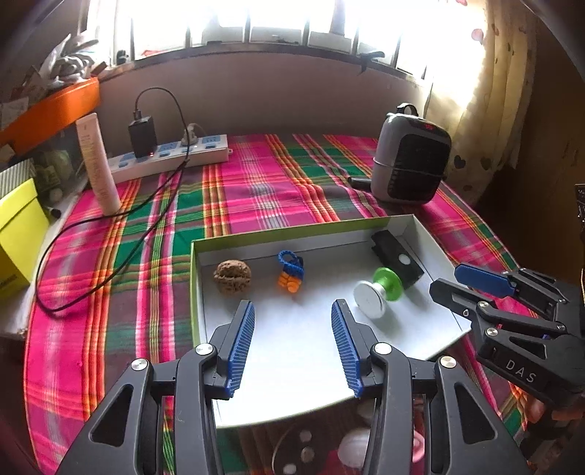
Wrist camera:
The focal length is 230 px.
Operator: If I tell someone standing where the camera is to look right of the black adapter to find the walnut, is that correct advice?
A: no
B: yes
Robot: B
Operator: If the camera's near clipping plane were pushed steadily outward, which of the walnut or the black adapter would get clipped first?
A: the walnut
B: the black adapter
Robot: A
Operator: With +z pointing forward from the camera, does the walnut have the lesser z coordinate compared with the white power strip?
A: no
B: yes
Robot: B
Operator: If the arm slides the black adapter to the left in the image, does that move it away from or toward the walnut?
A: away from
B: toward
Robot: A
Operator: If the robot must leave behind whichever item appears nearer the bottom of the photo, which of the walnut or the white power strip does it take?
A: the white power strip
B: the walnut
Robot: A
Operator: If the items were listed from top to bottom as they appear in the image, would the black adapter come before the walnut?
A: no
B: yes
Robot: B
